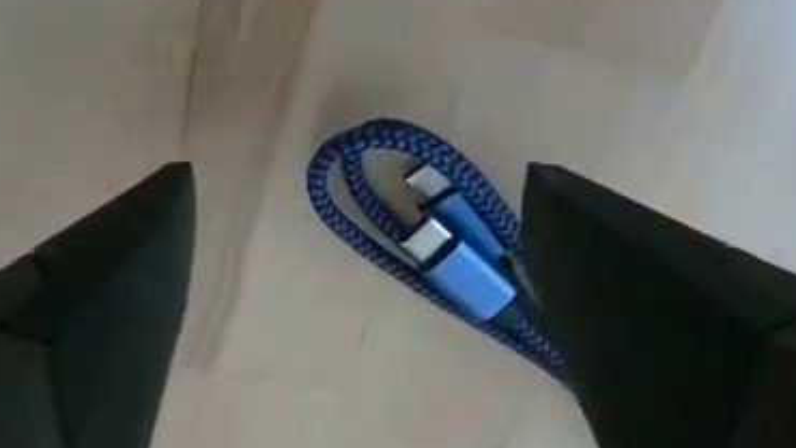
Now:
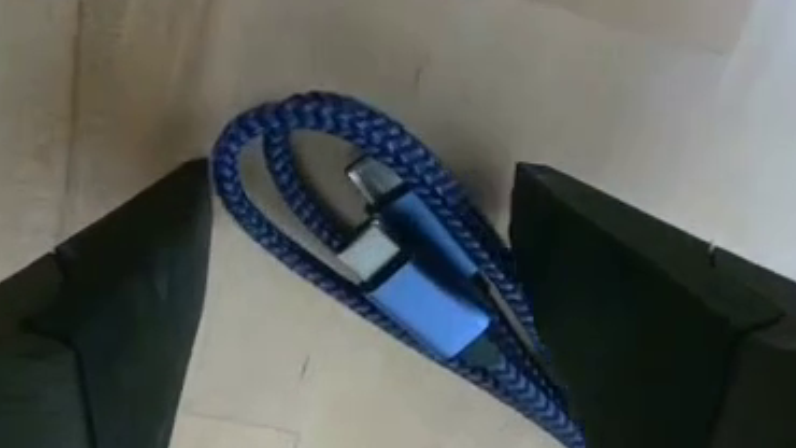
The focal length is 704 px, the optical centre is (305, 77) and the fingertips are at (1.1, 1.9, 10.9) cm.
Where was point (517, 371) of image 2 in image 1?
[535, 330]
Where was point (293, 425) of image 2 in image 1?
[351, 383]
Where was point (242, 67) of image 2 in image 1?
[322, 99]
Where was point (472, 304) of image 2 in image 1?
[503, 278]
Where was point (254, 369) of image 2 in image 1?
[323, 337]
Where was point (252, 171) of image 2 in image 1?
[335, 181]
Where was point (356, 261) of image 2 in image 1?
[415, 248]
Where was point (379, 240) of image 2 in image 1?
[434, 231]
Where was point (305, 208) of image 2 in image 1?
[372, 208]
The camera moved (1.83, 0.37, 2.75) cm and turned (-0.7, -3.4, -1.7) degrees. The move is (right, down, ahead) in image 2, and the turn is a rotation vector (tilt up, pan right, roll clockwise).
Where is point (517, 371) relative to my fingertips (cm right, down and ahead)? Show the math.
Match in image 1: (535, 330)
Lens distortion: small
Corrected for the turn = (535, 330) rotated by (0.7, 3.4, 1.7) degrees = (573, 333)
Disparity in x = 573 - 517 = 56 px
Pixels from centre = 573 - 305 = 268 px
Depth = (focal length * move right - pixels from centre * move ahead) / disparity = (704 * 1.83 - 268 * 2.75) / 56 = (1288.32 - 737) / 56 = 551.32 / 56 = 9.8 cm
Right of the camera = (x - centre x) * depth / focal length = (517 - 305) * 9.8 / 704 = 3.0 cm
Down from the camera = (y - centre y) * depth / focal length = (371 - 77) * 9.8 / 704 = 4.1 cm
Offset = (right, down, depth) - fingertips = (3.0, 4.1, 9.8) - (1.1, 1.9, 10.9) = (1.9, 2.2, -1.1) cm
Is that point where the fingertips would close? no
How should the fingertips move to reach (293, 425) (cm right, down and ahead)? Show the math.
Match in image 1: (351, 383)
Lens distortion: small
Corrected for the turn = (351, 383) rotated by (0.7, 3.4, 1.7) degrees = (384, 376)
Disparity in x = 384 - 293 = 91 px
Pixels from centre = 384 - 305 = 79 px
Depth = (focal length * move right - pixels from centre * move ahead) / disparity = (704 * 1.83 - 79 * 2.75) / 91 = (1288.32 - 217.25) / 91 = 1071.07 / 91 = 11.8 cm
Right of the camera = (x - centre x) * depth / focal length = (293 - 305) * 11.8 / 704 = -0.2 cm
Down from the camera = (y - centre y) * depth / focal length = (425 - 77) * 11.8 / 704 = 5.8 cm
Offset = (right, down, depth) - fingertips = (-0.2, 5.8, 11.8) - (1.1, 1.9, 10.9) = (-1.3, 3.9, 0.9) cm
Is that point where the fingertips would close? no
